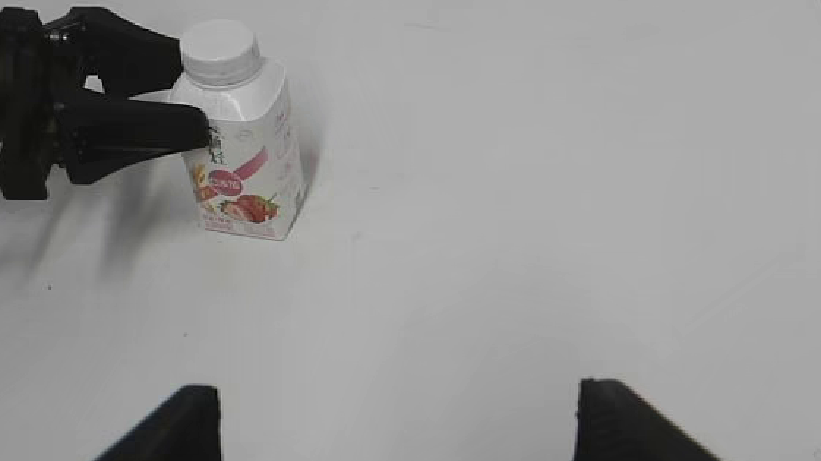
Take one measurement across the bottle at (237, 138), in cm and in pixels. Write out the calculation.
Actual size ≈ 13.0 cm
Opposite edges: (216, 21), (255, 237)
Size in pixels = sqrt((255 - 216)^2 + (237 - 21)^2) = 219 px
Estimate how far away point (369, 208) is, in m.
0.465
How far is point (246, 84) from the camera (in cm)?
36.9
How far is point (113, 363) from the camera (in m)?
0.404
